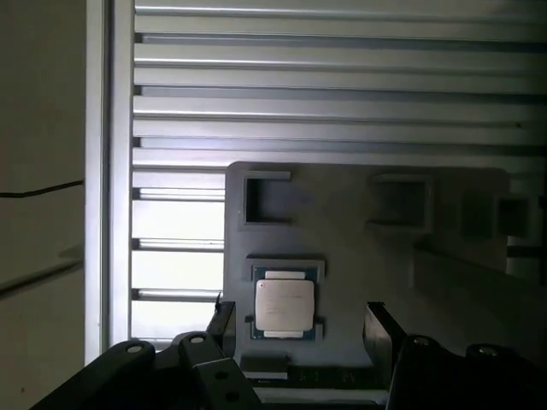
Does the camera see pixel (14, 221) from a shorter distance than pixel (285, 325)? True or false?
Answer:
false
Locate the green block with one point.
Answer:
green block not visible
Find the real distance, not the image one, between pixel (181, 28) and pixel (114, 174). Report lengths in centimeters. Leave out the unit.
Answer:
12.4
distance from pixel (452, 182) to the cpu at (284, 308)? Report lengths in centimeters. Leave out the unit.
Answer:
15.8
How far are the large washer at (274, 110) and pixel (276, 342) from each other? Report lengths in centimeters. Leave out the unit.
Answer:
can't see any large washer
